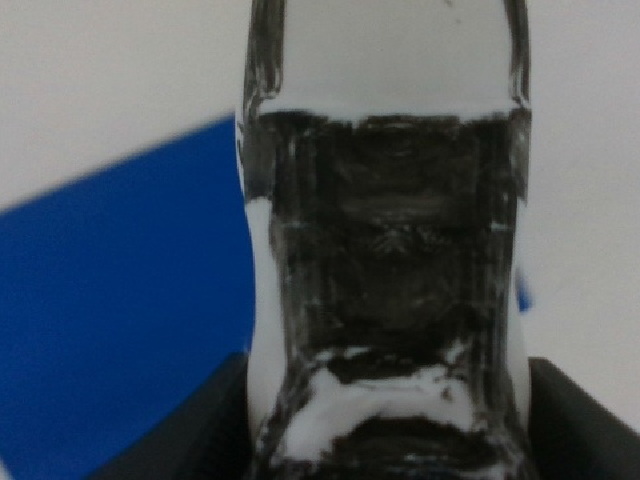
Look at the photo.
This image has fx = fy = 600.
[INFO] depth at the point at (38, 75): 19.8 cm
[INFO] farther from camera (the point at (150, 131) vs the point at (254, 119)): the point at (150, 131)
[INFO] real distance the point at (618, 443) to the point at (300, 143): 6.3 cm
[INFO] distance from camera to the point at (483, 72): 9.6 cm
